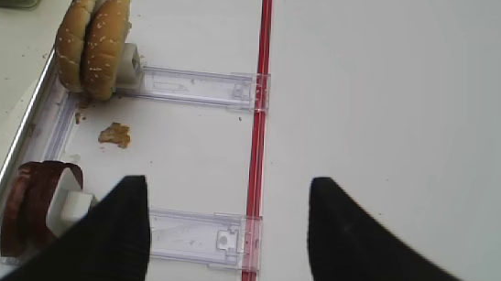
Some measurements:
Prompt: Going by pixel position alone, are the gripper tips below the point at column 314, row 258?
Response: No.

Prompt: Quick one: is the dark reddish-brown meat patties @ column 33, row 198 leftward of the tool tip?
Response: Yes.

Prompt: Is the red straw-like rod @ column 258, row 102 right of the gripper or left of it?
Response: right

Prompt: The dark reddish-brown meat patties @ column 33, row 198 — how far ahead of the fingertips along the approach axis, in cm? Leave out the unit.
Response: 13.0

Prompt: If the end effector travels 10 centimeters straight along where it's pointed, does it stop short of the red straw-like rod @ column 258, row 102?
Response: Yes.

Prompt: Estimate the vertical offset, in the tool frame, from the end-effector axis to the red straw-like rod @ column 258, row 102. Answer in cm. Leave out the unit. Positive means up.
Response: -8.7

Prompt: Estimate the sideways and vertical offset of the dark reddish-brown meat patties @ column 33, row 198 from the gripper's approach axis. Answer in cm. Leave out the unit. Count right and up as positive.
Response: -12.0, -9.8

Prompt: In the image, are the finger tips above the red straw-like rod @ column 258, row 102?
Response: No.

